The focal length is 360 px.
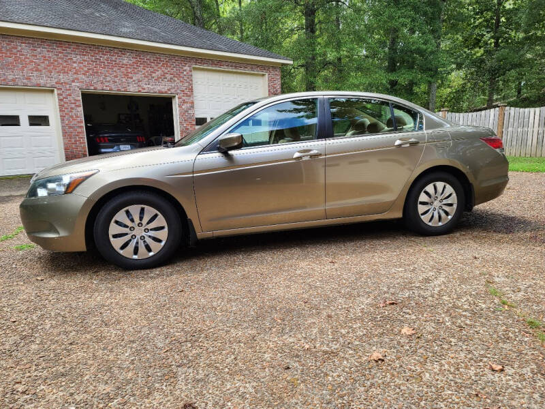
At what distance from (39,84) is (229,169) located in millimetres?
9248

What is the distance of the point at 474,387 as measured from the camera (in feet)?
5.78

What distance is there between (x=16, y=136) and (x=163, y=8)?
63.1 feet

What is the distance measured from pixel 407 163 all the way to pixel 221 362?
9.75 feet

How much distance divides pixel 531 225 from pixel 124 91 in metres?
11.1

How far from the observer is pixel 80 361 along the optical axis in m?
2.08

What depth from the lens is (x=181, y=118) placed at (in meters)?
12.5

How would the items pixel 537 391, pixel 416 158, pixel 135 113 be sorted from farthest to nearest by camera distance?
pixel 135 113 → pixel 416 158 → pixel 537 391

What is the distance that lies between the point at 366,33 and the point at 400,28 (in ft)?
5.41

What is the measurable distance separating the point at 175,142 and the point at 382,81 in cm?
1692

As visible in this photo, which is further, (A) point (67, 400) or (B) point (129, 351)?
(B) point (129, 351)

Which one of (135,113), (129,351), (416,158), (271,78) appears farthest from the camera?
(135,113)

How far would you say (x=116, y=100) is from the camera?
1870 cm

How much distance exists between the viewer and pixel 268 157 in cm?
369

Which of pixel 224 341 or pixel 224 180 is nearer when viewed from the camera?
pixel 224 341

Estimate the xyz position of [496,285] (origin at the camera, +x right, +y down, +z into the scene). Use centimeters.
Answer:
(174, 63, 283)

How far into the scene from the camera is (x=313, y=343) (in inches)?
85.8

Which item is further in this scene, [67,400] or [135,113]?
[135,113]

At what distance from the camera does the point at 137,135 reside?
1090cm

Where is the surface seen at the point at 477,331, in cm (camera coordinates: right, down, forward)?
(125, 78, 223)

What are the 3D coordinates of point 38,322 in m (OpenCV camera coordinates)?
(-1.63, 0.83, 2.54)

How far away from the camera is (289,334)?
7.50 ft

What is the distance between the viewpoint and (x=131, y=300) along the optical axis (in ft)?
9.30
